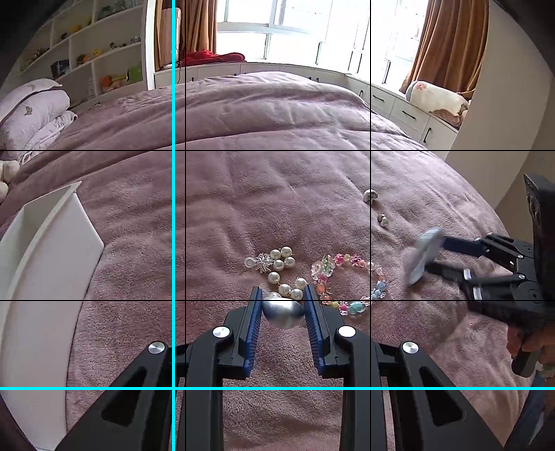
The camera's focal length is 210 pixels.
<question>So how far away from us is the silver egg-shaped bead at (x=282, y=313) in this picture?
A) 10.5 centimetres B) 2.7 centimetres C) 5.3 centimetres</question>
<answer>A</answer>
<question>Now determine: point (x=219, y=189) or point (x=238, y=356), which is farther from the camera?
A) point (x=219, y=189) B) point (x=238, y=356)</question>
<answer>A</answer>
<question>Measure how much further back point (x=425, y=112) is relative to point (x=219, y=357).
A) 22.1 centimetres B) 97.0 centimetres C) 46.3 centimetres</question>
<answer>B</answer>
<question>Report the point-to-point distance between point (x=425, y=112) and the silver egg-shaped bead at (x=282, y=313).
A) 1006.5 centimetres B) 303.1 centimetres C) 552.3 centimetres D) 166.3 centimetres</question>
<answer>D</answer>
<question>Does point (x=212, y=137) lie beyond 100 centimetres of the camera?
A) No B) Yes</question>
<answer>A</answer>
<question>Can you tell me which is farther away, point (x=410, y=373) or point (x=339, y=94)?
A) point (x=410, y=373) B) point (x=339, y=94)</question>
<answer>B</answer>
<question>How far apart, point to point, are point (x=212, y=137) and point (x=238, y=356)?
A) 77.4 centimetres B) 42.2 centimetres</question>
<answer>B</answer>
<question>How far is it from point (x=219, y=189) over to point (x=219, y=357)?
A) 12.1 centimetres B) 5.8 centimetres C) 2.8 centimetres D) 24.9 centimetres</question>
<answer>D</answer>
